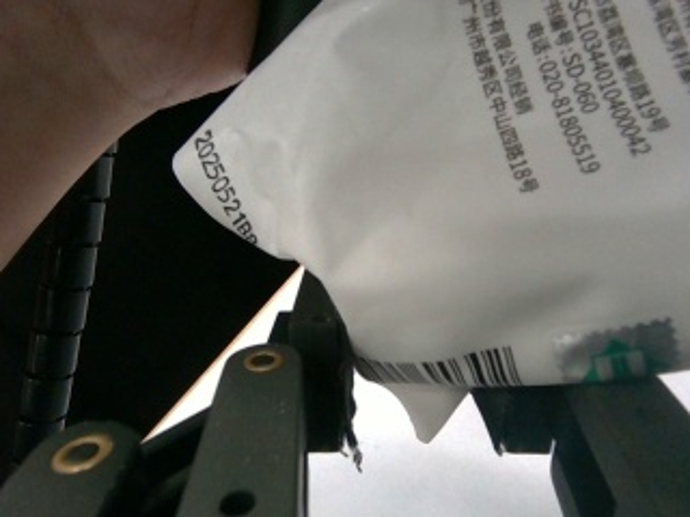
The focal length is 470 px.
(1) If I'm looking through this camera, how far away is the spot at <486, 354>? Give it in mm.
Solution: 70 mm
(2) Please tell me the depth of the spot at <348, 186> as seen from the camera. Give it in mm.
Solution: 76 mm
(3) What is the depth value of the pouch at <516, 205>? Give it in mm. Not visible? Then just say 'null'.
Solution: 64 mm
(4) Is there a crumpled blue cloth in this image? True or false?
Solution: false
